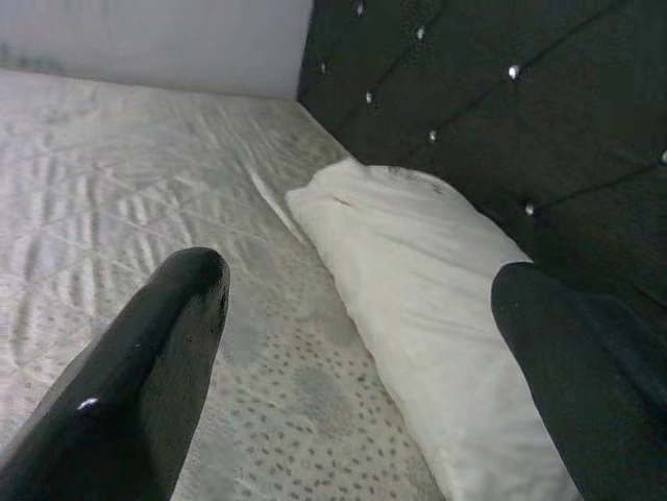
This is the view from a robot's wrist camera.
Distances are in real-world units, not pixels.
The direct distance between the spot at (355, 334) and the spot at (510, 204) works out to 38.6 cm.
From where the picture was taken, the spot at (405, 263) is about 56.0 cm away.
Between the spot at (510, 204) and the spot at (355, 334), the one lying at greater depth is the spot at (510, 204).
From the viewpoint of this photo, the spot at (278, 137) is 116.2 cm away.
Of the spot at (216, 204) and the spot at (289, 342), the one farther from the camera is the spot at (216, 204).
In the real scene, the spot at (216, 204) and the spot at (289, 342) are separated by 35.9 cm, point to point.
